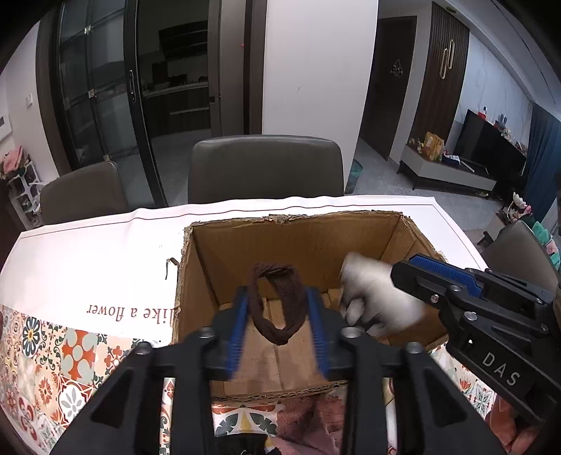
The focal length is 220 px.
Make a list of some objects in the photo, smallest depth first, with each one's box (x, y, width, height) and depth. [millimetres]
- cardboard box: [173, 211, 273, 190], 213 mm
- dark gray chair: [188, 135, 156, 68], 466 mm
- teal trash bin: [344, 159, 19, 35], 1620 mm
- cardboard box: [421, 132, 23, 29], 1670 mm

